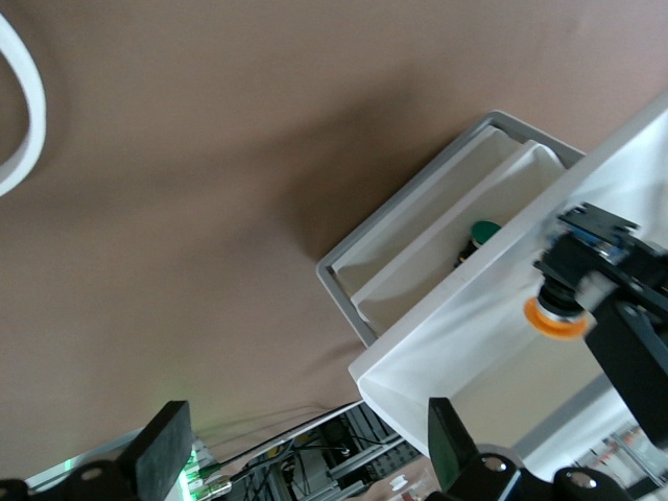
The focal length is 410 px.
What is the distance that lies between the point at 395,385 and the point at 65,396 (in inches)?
14.62

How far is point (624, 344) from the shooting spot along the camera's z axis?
20.9cm

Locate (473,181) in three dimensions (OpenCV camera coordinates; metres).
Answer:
(0.151, -0.082, 0.449)

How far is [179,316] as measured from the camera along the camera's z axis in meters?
0.44

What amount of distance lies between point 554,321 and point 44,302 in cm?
41.9

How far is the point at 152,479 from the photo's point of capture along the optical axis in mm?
119

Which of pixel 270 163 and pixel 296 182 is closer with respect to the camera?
pixel 270 163

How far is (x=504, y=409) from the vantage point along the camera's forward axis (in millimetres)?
337

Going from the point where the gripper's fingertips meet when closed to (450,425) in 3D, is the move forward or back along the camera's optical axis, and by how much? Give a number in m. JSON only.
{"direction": "back", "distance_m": 0.039}

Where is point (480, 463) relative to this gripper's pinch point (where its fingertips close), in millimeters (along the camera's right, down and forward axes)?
(48, -8, -60)

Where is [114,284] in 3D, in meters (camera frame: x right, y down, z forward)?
(-0.210, 0.028, 0.378)

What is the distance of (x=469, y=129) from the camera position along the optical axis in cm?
45.7

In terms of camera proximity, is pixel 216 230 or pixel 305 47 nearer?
pixel 305 47

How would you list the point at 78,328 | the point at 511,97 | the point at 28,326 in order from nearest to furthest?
the point at 28,326
the point at 78,328
the point at 511,97

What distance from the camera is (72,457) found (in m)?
0.51

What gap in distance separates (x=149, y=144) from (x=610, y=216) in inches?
12.73

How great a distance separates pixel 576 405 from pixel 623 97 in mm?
482

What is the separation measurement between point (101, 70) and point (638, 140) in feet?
1.11

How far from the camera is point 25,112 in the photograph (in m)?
0.26

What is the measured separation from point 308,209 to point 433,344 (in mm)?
208

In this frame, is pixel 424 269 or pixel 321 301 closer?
pixel 424 269

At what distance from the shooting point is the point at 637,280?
218 millimetres

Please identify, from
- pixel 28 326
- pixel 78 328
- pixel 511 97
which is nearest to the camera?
pixel 28 326

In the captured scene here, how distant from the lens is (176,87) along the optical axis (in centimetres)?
29.6

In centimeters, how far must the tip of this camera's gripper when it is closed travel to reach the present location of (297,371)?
48.0

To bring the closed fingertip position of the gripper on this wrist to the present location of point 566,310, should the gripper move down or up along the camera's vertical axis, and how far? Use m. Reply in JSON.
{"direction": "up", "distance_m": 0.025}

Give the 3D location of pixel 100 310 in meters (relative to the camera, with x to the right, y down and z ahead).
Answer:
(-0.229, 0.054, 0.389)
